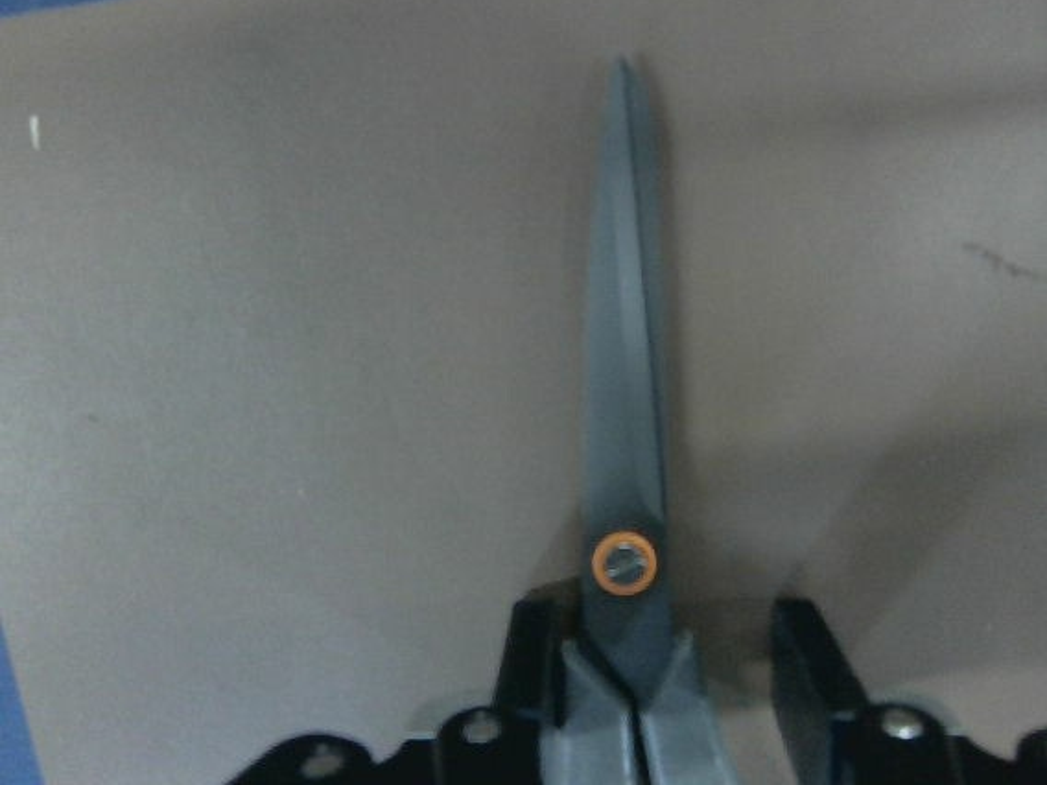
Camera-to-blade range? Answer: Close to 144 millimeters.
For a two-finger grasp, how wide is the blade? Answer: The blade: about 13 millimeters.
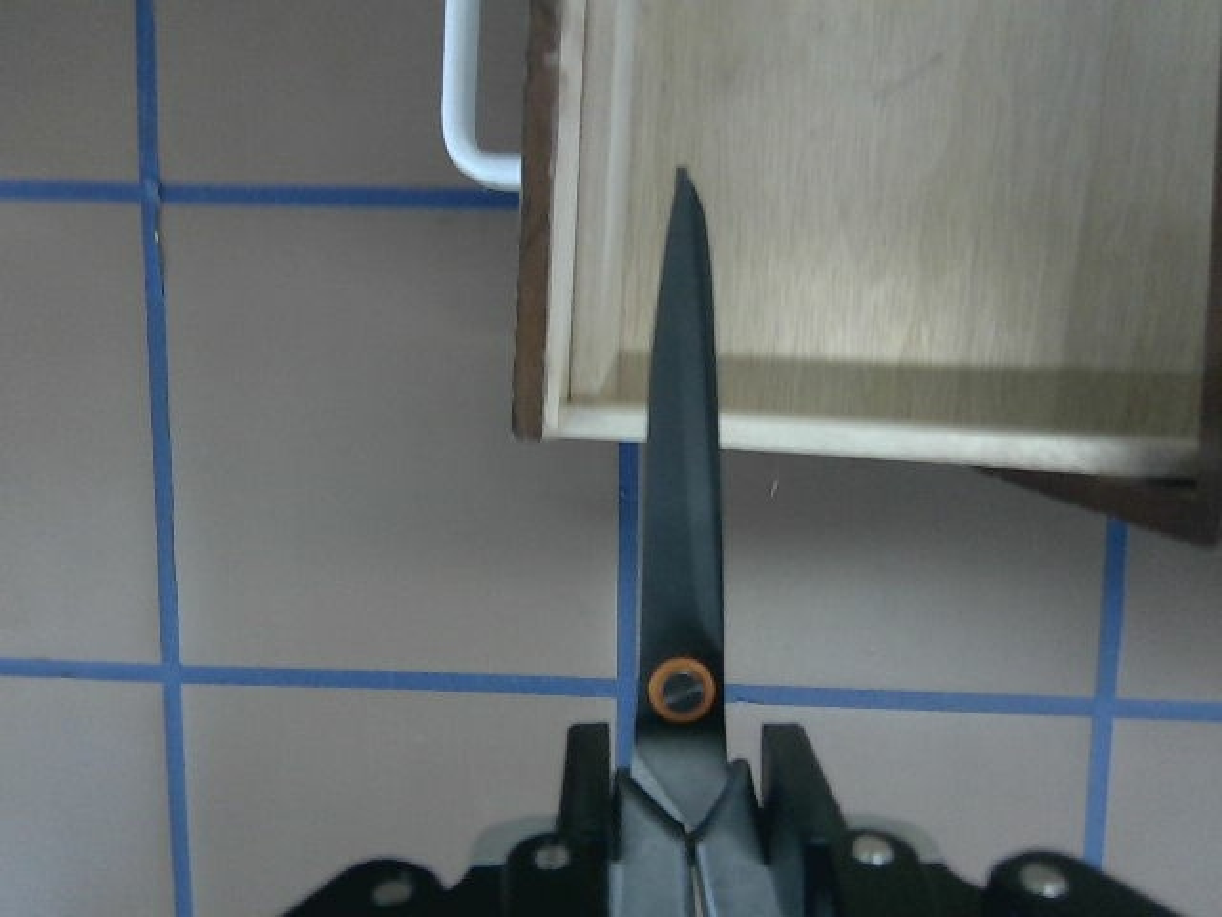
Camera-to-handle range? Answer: Close to 286 millimeters.
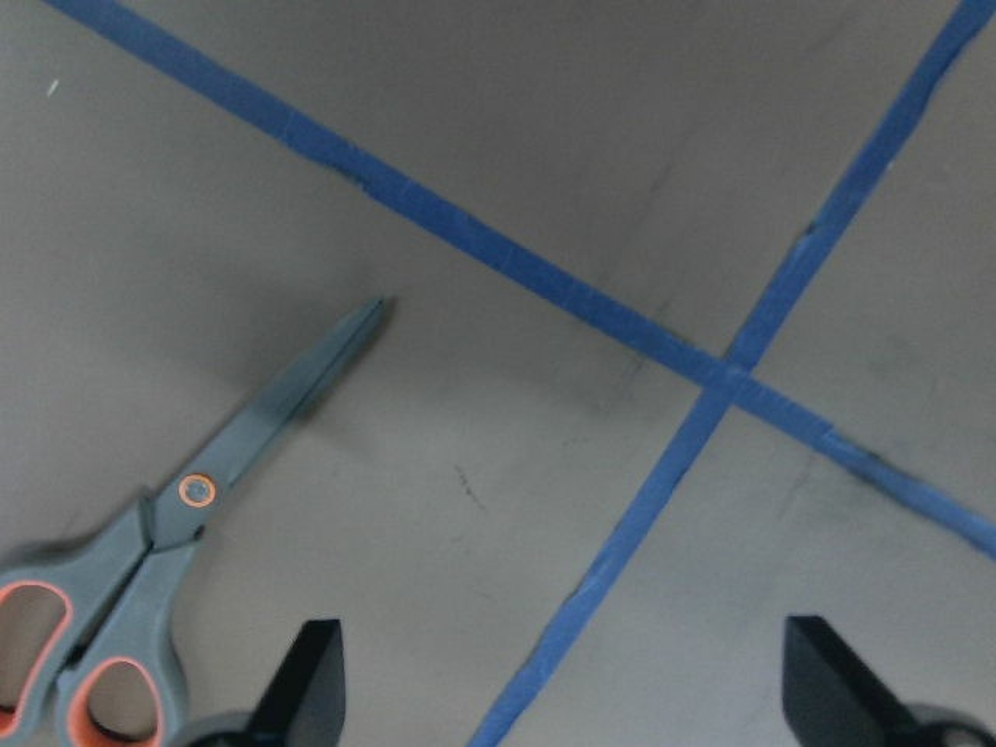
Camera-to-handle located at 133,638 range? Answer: Close to 228 millimeters.
